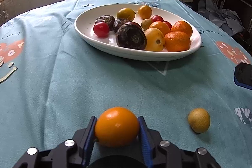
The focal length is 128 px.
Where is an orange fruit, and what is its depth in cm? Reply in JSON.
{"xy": [117, 126], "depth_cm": 9.4}
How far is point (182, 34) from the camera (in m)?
0.170
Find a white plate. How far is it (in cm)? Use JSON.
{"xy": [96, 42], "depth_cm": 16.1}
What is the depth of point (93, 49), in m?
0.202
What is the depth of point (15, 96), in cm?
13.9
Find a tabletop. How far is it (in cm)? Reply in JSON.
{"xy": [54, 90], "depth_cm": 14.9}
